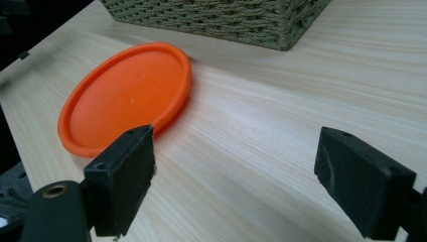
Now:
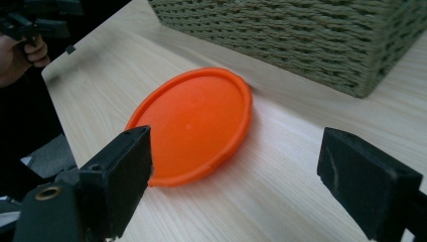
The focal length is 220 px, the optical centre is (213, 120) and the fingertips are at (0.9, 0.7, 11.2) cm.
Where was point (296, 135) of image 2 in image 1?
[229, 91]
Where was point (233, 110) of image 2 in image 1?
[171, 78]
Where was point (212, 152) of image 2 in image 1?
[153, 119]
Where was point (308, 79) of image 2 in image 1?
[242, 43]
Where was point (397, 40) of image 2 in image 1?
out of view
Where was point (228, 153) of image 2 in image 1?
[166, 118]
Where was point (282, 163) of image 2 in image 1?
[215, 116]
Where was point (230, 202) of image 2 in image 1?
[170, 161]
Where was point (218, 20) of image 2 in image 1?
[158, 2]
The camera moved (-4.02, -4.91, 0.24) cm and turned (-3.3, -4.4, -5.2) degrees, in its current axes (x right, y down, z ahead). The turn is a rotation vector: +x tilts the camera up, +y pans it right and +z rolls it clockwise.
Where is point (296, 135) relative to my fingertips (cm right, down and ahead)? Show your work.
Same point in image 1: (229, 91)
Lens distortion: small
Corrected for the turn = (229, 91) rotated by (3.3, 4.4, 5.2) degrees = (250, 80)
Disparity in y = 80 - 135 = -55 px
Pixels from centre = 80 - 120 = -40 px
Depth = (focal length * move down - pixels from centre * move ahead) / disparity = (220 * (-4.91) - (-40) * 0.24) / (-55) = (-1080.2 - (-9.6)) / (-55) = -1070.6 / (-55) = 19.5 cm
Right of the camera = (x - centre x) * depth / focal length = (296 - 213) * 19.5 / 220 = 7.4 cm
Down from the camera = (y - centre y) * depth / focal length = (135 - 120) * 19.5 / 220 = 1.3 cm
Offset = (right, down, depth) - fingertips = (7.4, 1.3, 19.5) - (0.9, 0.7, 11.2) = (6.5, 0.6, 8.3) cm
Between the fingers? no
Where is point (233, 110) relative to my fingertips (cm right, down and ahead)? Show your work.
Same point in image 1: (171, 78)
Lens distortion: small
Corrected for the turn = (171, 78) rotated by (3.3, 4.4, 5.2) degrees = (192, 62)
Disparity in y = 62 - 110 = -48 px
Pixels from centre = 62 - 120 = -58 px
Depth = (focal length * move down - pixels from centre * move ahead) / disparity = (220 * (-4.91) - (-58) * 0.24) / (-48) = (-1080.2 - (-13.92)) / (-48) = -1066.28 / (-48) = 22.2 cm
Right of the camera = (x - centre x) * depth / focal length = (233 - 213) * 22.2 / 220 = 2.0 cm
Down from the camera = (y - centre y) * depth / focal length = (110 - 120) * 22.2 / 220 = -1.0 cm
Offset = (right, down, depth) - fingertips = (2.0, -1.0, 22.2) - (0.9, 0.7, 11.2) = (1.1, -1.7, 11.0) cm
Between the fingers? no
